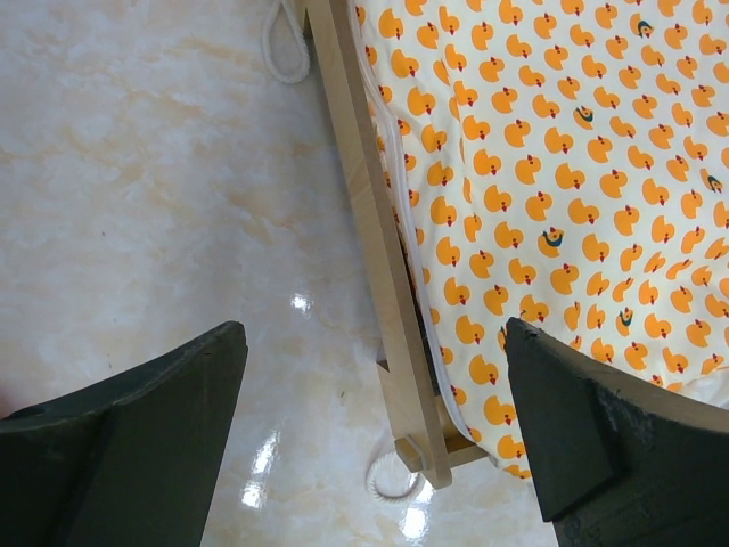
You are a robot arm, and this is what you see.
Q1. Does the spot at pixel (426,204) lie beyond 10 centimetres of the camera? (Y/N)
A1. Y.

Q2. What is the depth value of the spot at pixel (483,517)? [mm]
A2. 372 millimetres.

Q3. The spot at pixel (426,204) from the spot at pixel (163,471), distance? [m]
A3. 0.185 metres.

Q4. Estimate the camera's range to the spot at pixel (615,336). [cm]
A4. 26.6 centimetres.

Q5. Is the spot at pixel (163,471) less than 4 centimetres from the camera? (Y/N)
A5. N.

